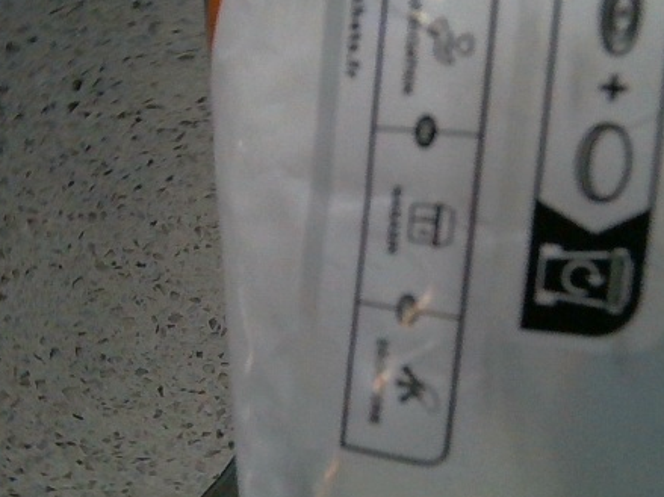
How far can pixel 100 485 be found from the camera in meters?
0.15

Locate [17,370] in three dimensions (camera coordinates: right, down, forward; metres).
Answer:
(-0.074, 0.029, 0.147)

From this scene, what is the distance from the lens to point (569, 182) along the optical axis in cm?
4.8

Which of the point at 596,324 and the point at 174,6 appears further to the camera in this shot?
the point at 174,6

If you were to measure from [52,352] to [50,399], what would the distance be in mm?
11

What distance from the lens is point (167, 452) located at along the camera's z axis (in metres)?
0.16

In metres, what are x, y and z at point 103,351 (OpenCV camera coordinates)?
(-0.057, 0.026, 0.156)

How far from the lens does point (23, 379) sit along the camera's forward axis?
148mm

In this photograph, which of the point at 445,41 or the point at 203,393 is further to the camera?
the point at 203,393

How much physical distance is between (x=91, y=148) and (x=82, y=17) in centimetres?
3.2

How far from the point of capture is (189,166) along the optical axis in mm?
162

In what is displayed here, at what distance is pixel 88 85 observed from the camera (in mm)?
149

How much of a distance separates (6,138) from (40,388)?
0.06m

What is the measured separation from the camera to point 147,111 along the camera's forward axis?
0.16m

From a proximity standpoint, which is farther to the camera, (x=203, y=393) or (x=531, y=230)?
(x=203, y=393)

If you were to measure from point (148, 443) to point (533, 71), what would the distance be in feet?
0.48

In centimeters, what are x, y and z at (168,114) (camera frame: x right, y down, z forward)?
(-4.3, -3.5, 15.9)

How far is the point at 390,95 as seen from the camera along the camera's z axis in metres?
0.05

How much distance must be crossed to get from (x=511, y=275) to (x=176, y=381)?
0.431 feet

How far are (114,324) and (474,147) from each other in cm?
12.9

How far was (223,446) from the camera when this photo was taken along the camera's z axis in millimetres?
171
